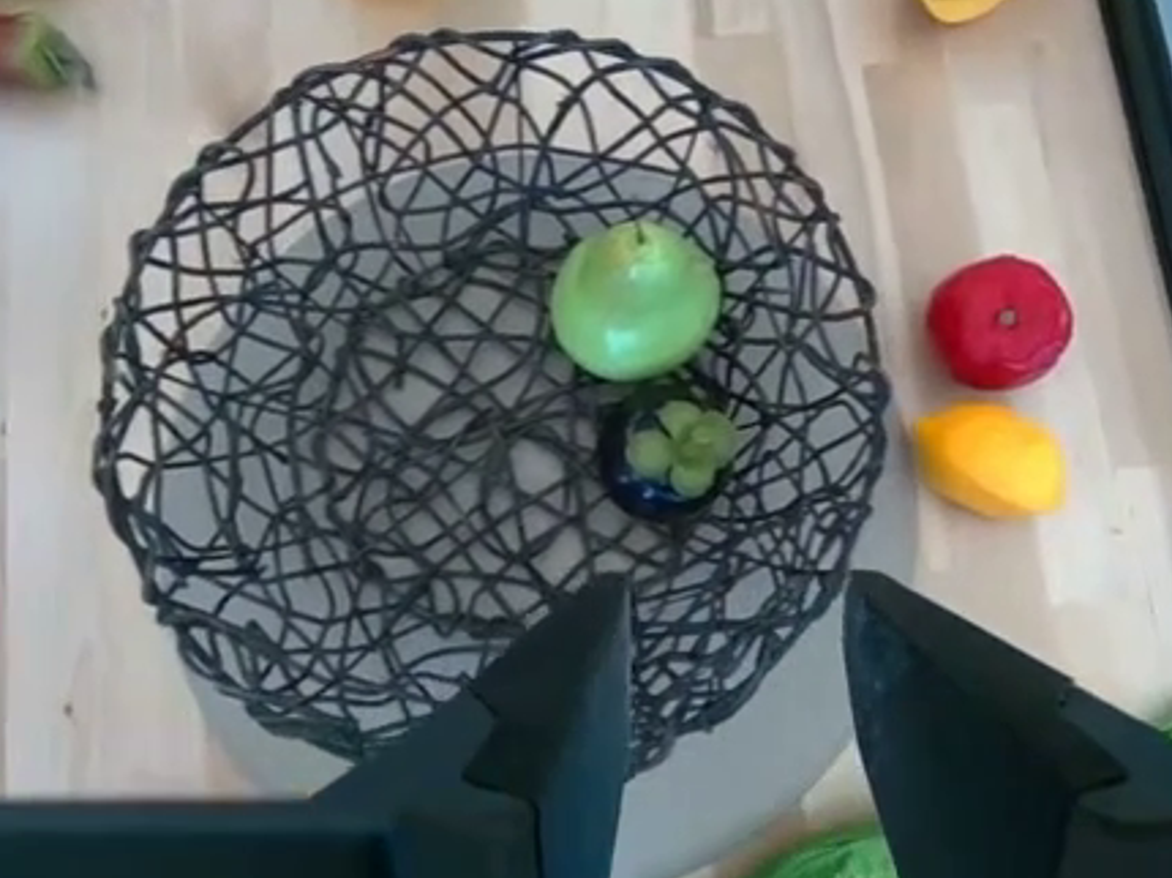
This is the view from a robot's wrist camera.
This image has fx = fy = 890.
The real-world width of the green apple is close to 7.9 centimetres.
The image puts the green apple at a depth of 37.5 centimetres.
